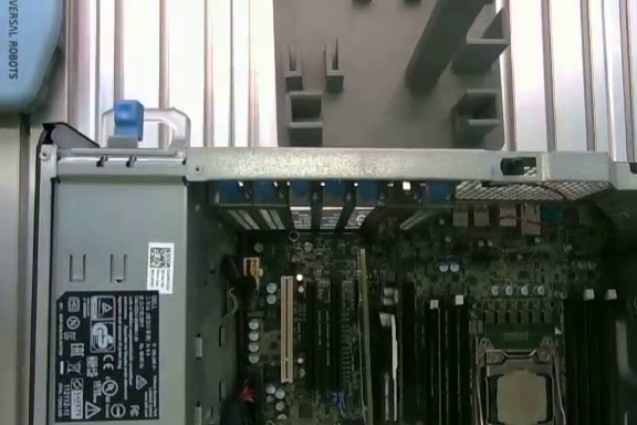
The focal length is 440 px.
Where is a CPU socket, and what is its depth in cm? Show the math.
Position in the image: (518, 406)
Opposite edges: (473, 399), (560, 394)
Size in pixels = √((560 − 473)² + (399 − 394)²) = 87 px
Physical size ≈ 7.6 cm
Depth = focal length × physical size / size in pixels = 440 × 7.6 / 87 = 38.4 cm
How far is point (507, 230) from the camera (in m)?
0.380
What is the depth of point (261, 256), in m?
0.368
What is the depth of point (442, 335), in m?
0.371
